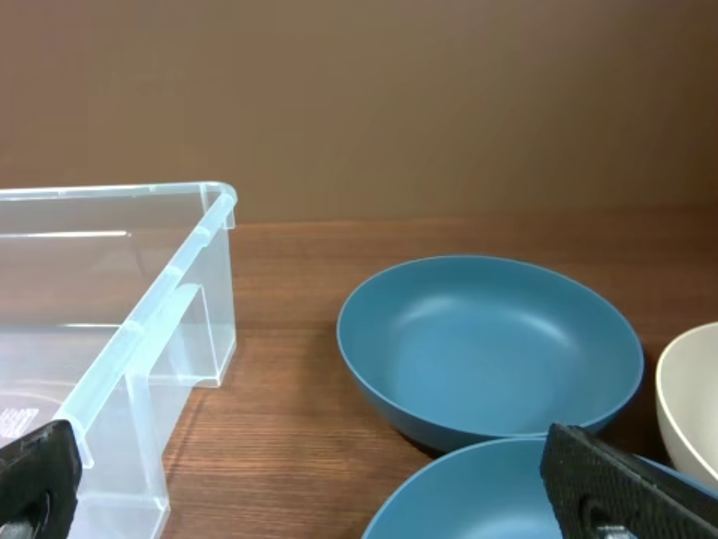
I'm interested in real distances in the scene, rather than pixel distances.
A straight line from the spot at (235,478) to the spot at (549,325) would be 27 cm long.
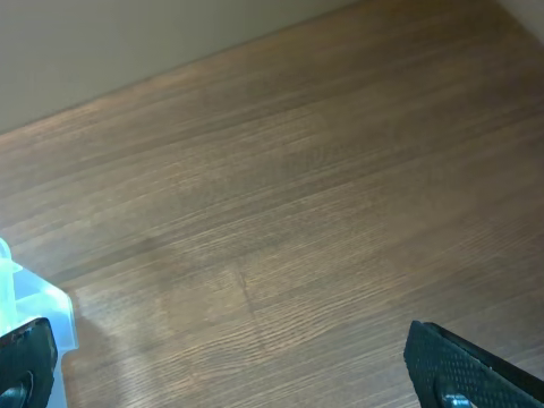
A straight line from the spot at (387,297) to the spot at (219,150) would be 25 cm long.
